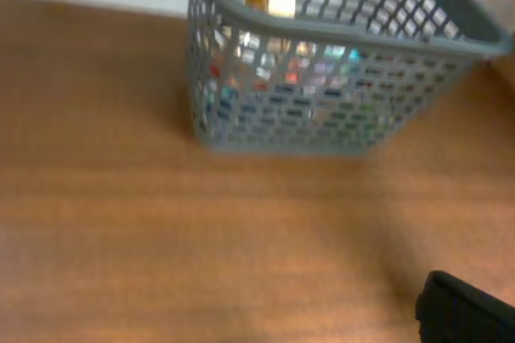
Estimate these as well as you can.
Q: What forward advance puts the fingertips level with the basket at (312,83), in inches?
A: 16.9 in
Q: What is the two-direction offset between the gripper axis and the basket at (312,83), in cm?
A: Right: 11.8 cm, then down: 6.4 cm
